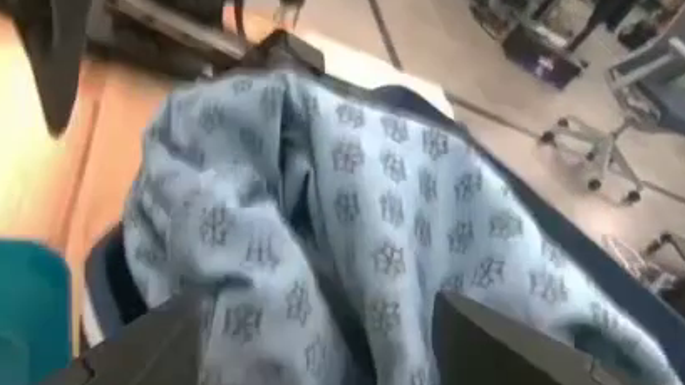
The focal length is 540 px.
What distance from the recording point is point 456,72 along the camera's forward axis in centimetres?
351.3

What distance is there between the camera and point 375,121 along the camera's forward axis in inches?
7.08

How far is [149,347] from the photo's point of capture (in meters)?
0.073

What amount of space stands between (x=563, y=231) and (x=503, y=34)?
4368 millimetres

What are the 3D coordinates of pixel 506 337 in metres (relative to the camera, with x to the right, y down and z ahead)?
(0.025, 0.022, 0.085)

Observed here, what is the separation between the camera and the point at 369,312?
0.151 m

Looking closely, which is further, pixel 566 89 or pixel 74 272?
pixel 566 89

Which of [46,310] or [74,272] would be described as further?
[74,272]

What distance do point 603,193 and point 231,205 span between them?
3610 millimetres

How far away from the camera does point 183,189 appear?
0.509ft

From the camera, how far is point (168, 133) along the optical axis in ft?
0.549

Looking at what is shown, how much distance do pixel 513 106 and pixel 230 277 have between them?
3.702 meters

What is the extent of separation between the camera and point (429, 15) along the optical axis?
13.123 feet

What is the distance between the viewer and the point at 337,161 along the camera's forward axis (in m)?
0.164

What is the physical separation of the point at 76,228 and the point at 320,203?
0.733 ft

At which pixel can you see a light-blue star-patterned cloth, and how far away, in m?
(347, 231), 0.158 m

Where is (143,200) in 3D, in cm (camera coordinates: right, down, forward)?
(-6.2, 0.2, 16.3)

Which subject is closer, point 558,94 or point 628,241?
point 628,241
